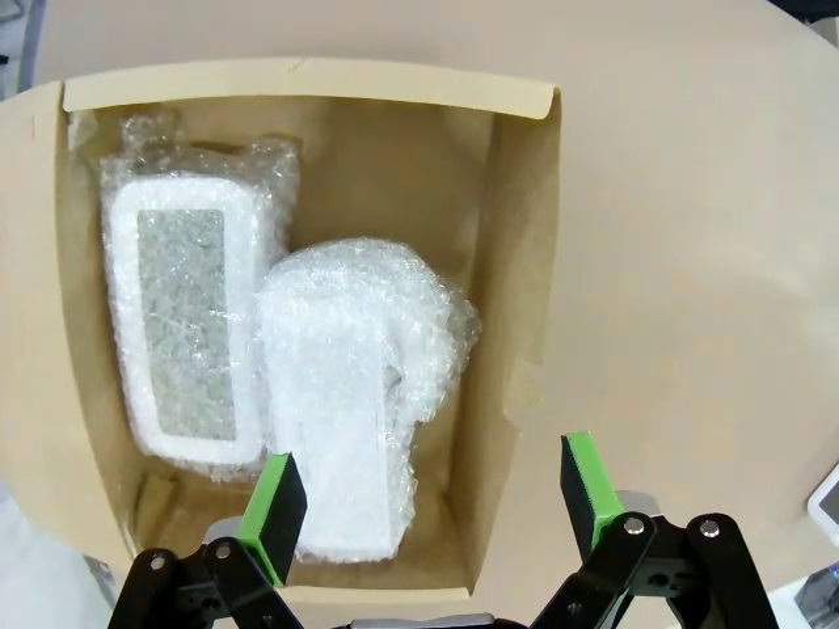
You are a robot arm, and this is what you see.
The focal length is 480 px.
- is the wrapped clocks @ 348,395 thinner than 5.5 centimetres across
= No
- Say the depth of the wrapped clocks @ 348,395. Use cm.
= 17.3
